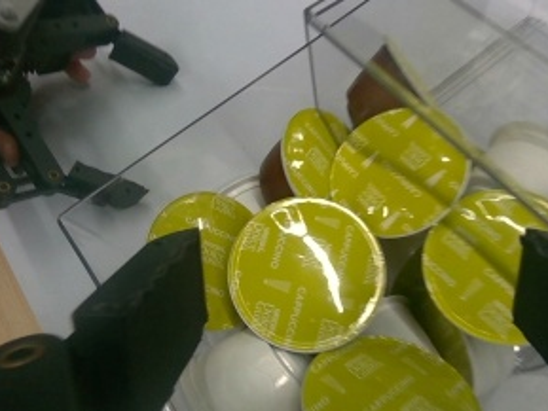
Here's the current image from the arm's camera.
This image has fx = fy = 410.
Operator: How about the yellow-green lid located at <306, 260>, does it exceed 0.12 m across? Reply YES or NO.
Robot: NO
